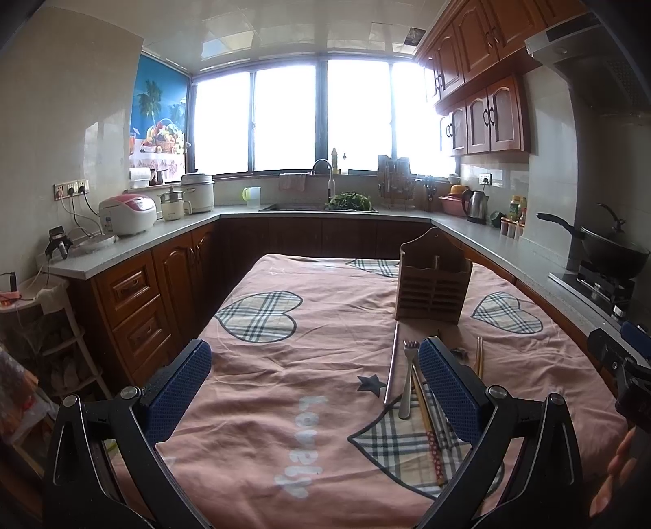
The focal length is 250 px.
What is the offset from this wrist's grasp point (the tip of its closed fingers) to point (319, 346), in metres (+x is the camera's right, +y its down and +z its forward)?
(0.011, 0.099, 0.276)

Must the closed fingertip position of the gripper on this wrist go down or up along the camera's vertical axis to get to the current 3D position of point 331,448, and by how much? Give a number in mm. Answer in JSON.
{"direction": "down", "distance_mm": 168}

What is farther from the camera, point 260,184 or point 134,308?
point 260,184

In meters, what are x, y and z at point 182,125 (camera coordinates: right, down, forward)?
(-1.311, -1.412, 1.969)

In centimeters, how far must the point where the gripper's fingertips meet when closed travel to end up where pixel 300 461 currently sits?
19.0

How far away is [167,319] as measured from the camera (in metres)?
1.111

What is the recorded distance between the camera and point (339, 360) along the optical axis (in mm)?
371

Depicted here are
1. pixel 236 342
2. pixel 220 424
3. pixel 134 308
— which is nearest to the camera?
pixel 220 424

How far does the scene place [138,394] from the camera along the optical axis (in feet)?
0.201

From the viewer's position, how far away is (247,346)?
15.71 inches

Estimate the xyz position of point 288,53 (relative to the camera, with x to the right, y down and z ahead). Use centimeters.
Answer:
(-23.5, -203.1, 173.5)

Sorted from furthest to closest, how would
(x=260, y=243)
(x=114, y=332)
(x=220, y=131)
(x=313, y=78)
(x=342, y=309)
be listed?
1. (x=220, y=131)
2. (x=313, y=78)
3. (x=260, y=243)
4. (x=114, y=332)
5. (x=342, y=309)

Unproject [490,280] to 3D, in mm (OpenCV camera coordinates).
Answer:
(555, 42, 643)

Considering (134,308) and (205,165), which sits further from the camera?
(205,165)

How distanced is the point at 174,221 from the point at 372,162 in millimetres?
1705

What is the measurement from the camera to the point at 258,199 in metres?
1.942

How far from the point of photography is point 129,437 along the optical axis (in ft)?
0.136

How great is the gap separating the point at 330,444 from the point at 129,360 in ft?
3.324

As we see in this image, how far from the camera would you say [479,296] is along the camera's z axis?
0.560 m

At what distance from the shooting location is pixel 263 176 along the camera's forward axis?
206.6 cm

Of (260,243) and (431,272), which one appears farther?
(260,243)

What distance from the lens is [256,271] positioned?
731 millimetres

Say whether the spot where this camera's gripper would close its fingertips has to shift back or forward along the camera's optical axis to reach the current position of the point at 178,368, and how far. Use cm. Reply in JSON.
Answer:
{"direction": "back", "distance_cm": 5.1}

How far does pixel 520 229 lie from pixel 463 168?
1.218 m

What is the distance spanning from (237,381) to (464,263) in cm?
47.1

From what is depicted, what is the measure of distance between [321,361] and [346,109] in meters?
2.284

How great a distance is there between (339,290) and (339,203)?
1.277 m
